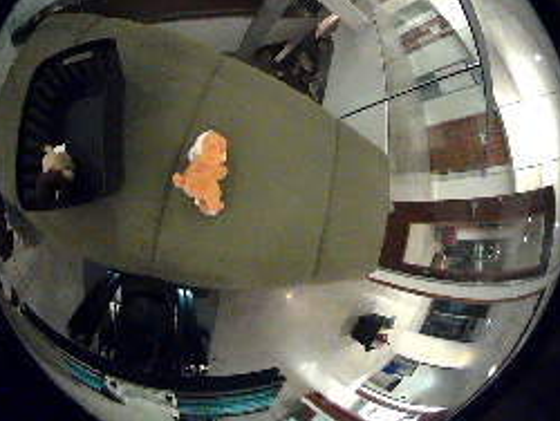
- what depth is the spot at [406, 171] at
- About 1755 millimeters.
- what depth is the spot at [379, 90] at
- About 2135 millimeters.
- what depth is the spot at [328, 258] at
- About 718 millimeters.
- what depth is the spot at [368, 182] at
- About 836 millimeters.
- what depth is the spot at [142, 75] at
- About 273 millimeters.
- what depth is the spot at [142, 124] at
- About 314 millimeters.
